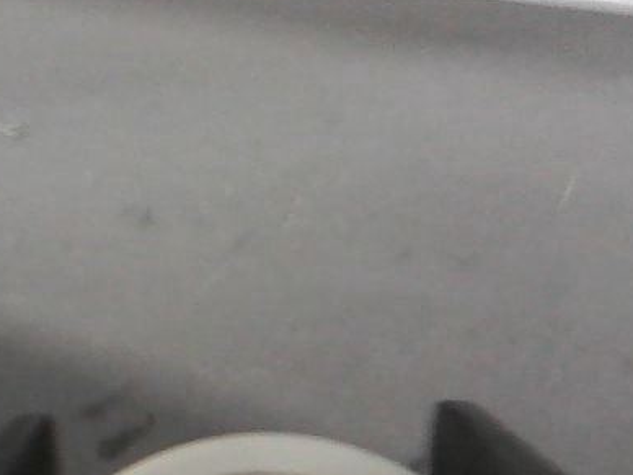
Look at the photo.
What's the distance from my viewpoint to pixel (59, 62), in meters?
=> 0.54 m from the camera.
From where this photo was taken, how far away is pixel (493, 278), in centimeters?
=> It's 33 cm away.
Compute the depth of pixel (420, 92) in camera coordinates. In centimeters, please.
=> I'd estimate 50 cm.
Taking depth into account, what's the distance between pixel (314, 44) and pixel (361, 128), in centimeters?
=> About 14 cm.
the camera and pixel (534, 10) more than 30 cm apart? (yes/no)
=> Yes
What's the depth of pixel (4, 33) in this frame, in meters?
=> Approximately 0.59 m.
